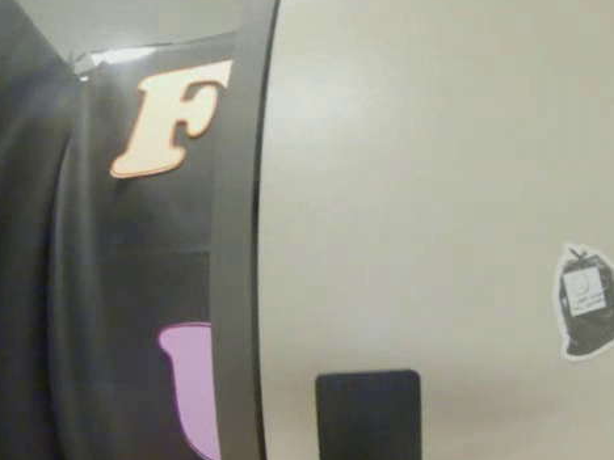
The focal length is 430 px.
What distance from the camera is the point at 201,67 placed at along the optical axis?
2.754 feet

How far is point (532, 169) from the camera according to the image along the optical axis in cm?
15.7

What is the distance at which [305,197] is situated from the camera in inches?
6.15

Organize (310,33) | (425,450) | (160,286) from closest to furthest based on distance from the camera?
(425,450), (310,33), (160,286)

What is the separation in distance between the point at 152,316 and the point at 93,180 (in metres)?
0.34

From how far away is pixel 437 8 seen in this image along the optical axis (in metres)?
0.18

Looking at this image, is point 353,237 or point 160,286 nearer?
point 353,237

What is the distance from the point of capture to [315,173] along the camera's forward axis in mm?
159

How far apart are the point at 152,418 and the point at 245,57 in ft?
2.05

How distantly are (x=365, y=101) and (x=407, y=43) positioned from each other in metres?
0.04

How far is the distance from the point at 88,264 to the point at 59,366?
0.21 meters

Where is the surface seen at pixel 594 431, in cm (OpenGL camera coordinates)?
(11.3, -8.8, -12.4)

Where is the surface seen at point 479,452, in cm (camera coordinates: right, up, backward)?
(6.1, -9.1, -12.5)

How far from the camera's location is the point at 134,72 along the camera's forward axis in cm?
88.8

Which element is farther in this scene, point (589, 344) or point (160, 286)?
point (160, 286)

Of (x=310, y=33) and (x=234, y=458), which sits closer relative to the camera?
(x=234, y=458)

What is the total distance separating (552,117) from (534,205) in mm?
53

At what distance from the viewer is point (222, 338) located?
0.14 metres

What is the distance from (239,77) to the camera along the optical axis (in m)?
0.17

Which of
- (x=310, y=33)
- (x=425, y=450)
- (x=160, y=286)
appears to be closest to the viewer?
(x=425, y=450)

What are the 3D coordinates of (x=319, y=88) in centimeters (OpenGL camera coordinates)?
(0.3, 6.8, -17.0)

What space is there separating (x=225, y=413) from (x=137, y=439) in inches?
23.36

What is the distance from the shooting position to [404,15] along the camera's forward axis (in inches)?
7.23
